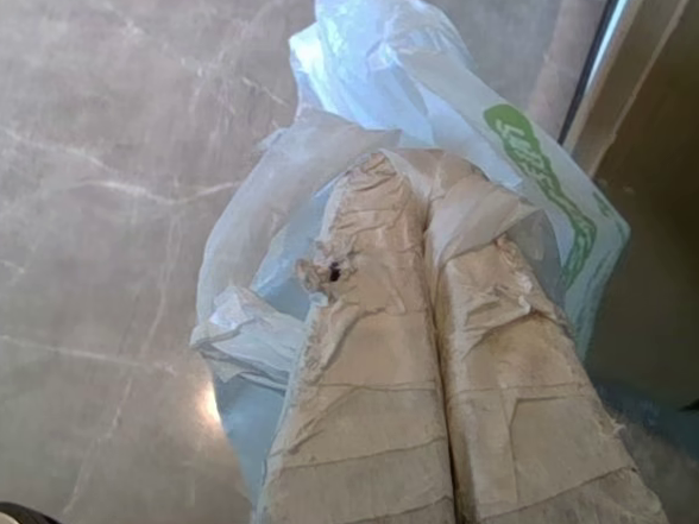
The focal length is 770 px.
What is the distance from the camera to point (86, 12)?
0.933 meters

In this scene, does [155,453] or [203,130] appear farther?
[203,130]

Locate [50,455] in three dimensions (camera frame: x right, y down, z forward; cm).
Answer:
(-28.6, 18.3, 73.4)

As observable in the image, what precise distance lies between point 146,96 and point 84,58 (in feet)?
0.323

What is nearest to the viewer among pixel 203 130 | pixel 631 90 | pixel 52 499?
pixel 631 90

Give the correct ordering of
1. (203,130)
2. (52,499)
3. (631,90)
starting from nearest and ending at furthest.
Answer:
1. (631,90)
2. (52,499)
3. (203,130)

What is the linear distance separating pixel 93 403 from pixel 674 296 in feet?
1.756

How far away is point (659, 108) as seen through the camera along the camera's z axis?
0.371 m

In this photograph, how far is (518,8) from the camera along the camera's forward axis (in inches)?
36.74

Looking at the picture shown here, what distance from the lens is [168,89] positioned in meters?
0.888

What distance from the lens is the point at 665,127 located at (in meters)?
0.383

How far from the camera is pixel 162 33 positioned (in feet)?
3.021

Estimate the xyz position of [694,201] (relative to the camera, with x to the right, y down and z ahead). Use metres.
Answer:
(0.193, -0.034, 0.429)

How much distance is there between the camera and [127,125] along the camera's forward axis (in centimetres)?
87.0

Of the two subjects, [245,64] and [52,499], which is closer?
[52,499]

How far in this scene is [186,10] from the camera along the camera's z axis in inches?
36.75

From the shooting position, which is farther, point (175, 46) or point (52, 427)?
point (175, 46)

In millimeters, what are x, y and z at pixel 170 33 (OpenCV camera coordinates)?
(-221, -279, 921)

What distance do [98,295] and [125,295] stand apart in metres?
0.028

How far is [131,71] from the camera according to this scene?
899mm

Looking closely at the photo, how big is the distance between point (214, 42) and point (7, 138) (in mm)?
264

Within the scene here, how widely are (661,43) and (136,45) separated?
721mm

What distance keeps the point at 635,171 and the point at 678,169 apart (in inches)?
0.95
